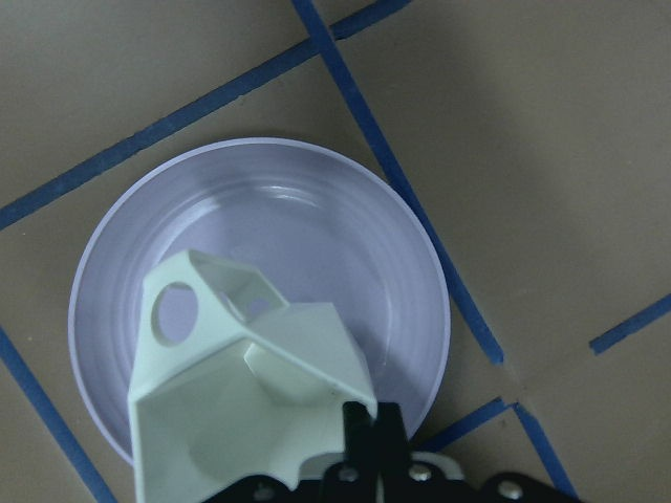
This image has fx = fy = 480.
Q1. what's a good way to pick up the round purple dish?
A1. grip it gently by the rim and keep it level as you lift.

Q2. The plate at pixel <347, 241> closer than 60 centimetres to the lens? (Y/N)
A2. Y

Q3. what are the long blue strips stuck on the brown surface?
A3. they look like strips of blue tape.

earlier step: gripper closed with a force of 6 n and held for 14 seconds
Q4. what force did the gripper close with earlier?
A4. it closed with a force of 6 n.

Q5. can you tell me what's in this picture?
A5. a round pale purple dish sits on a brown surface marked with blue strips, with a white angular part with holes and some black hardware in front of the camera.

